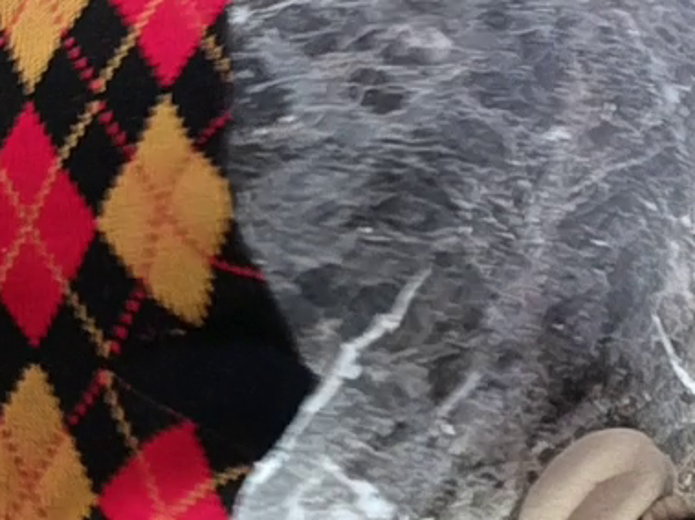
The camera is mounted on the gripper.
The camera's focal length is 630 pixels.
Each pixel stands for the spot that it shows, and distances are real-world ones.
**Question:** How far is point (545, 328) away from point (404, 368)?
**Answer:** Point (545, 328) and point (404, 368) sit about 5.2cm from each other.

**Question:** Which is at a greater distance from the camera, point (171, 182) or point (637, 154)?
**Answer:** Of point (171, 182) and point (637, 154), the one with the larger depth is point (637, 154).

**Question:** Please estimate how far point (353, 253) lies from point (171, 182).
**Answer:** Measured point to point, point (353, 253) and point (171, 182) are 5.4cm apart.

